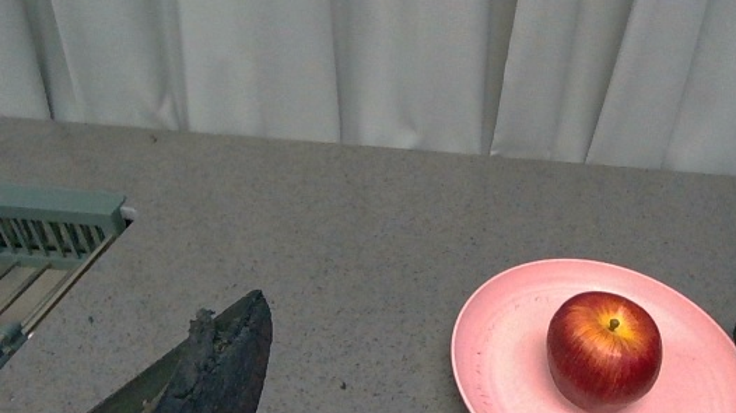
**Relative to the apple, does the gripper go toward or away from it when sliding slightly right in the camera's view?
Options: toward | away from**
toward

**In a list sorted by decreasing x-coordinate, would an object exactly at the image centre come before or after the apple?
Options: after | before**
after

